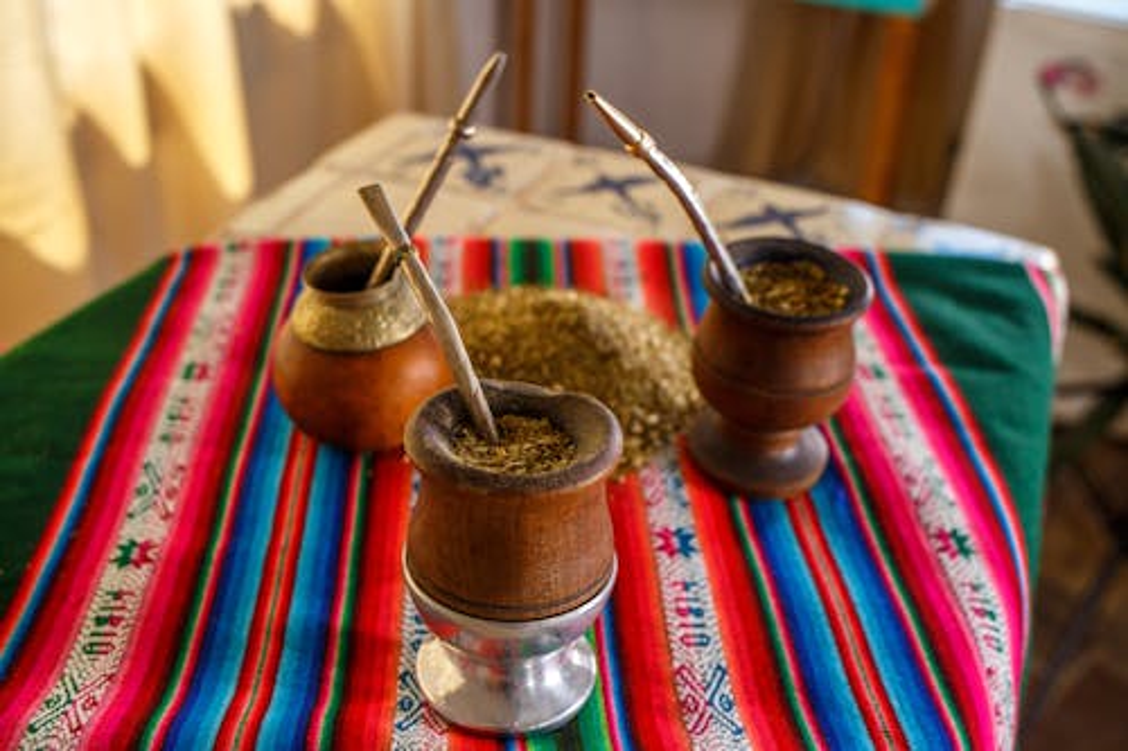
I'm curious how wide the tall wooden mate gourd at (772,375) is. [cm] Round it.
~6 centimeters

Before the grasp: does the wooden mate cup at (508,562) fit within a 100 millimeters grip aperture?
yes

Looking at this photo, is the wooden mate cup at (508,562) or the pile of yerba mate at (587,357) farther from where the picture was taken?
the pile of yerba mate

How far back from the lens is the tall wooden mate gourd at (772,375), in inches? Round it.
~25 inches

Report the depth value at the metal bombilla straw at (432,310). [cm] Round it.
~57 centimeters

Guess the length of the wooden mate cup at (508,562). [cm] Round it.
~12 centimeters

